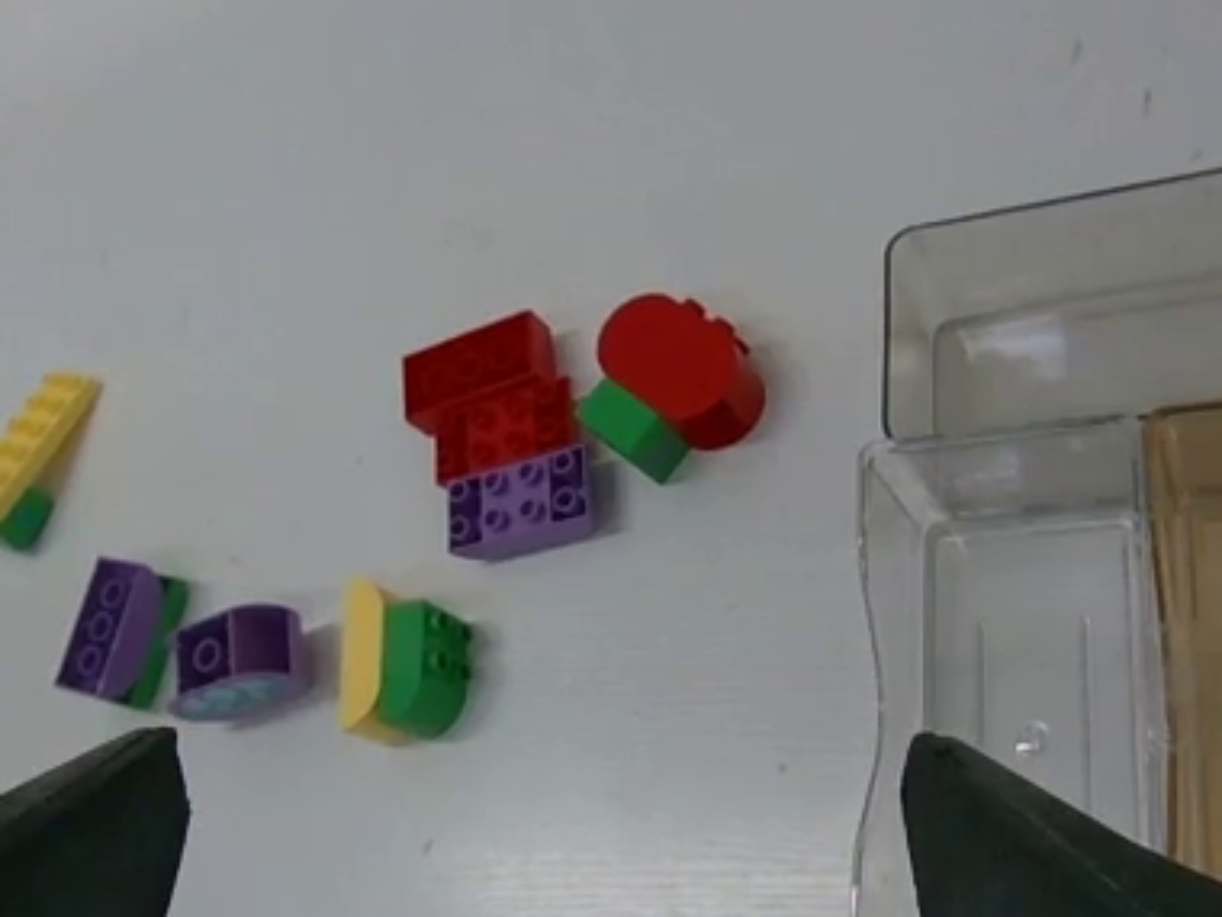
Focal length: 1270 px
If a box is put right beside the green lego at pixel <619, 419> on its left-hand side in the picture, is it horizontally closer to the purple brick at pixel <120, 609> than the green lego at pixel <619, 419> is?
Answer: Yes
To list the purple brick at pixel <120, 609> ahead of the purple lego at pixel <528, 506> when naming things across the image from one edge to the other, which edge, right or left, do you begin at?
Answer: Left
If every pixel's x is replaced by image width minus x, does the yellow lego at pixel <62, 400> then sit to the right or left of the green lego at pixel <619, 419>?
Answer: Right
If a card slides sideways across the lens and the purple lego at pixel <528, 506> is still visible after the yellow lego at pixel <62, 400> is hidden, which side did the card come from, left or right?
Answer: Left
